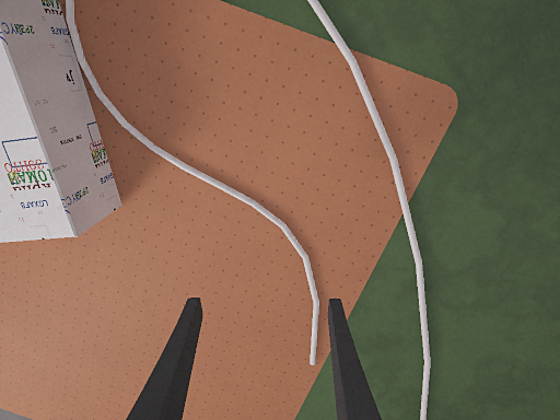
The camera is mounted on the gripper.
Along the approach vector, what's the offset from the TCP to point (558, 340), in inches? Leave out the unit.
1.0
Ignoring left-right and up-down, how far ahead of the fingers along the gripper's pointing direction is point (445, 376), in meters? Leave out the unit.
0.023
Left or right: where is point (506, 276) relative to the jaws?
right
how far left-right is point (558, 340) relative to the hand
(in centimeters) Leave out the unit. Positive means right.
15.7
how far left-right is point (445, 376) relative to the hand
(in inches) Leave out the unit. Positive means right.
4.1
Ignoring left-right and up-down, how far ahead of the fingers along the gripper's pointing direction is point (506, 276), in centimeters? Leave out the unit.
3.6
